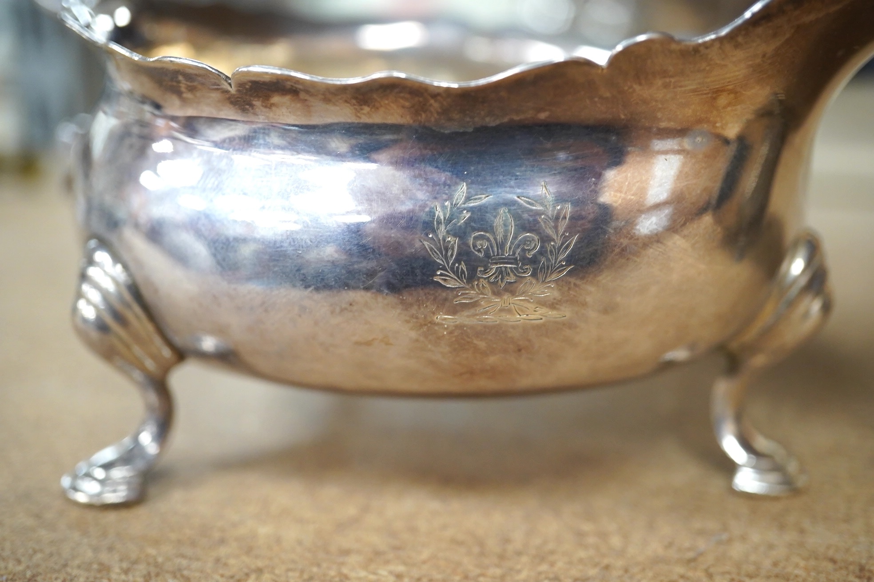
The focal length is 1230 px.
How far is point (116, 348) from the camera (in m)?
0.191
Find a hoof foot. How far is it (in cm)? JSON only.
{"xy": [109, 476], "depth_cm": 19.9}
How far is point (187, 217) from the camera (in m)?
0.183
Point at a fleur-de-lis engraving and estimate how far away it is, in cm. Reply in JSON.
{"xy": [502, 259], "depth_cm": 17.4}
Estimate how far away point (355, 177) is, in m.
0.176
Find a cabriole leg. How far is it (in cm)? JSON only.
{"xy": [137, 360], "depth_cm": 19.3}
